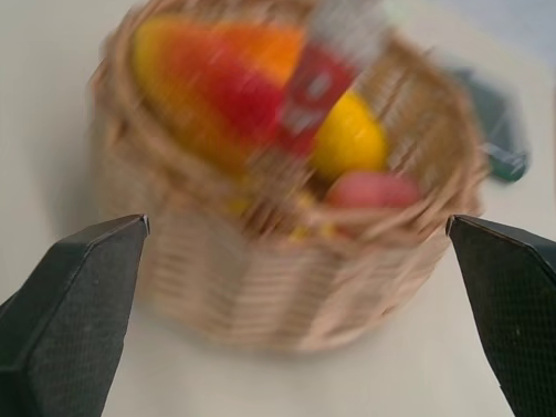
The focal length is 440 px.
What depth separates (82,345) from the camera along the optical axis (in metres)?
0.067

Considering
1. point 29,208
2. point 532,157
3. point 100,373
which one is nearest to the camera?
point 100,373

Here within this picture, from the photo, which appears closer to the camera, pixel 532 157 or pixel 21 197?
pixel 21 197

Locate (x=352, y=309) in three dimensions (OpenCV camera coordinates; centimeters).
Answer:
(3.3, 4.4, 19.7)

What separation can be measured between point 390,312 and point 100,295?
0.167 metres

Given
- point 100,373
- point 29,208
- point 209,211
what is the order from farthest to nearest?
point 29,208, point 209,211, point 100,373

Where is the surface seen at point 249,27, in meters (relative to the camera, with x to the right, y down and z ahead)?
(-0.013, -0.086, 0.202)

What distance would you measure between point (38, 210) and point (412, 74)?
9.16 inches

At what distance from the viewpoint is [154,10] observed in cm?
21.0

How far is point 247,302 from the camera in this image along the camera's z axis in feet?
0.595

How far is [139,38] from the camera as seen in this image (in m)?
0.189

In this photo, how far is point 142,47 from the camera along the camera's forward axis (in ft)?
0.609

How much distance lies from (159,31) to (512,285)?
0.571 ft

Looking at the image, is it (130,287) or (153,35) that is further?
(153,35)

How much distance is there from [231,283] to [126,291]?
87 millimetres

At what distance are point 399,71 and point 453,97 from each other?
1.69 inches

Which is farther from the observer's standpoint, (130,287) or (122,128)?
(122,128)

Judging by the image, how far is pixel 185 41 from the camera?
0.185 m

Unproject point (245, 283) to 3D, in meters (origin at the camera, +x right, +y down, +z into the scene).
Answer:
(-0.012, 0.029, 0.170)

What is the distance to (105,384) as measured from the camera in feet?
0.251

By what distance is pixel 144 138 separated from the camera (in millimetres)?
155

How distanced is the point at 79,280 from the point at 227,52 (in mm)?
139

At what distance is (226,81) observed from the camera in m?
0.173
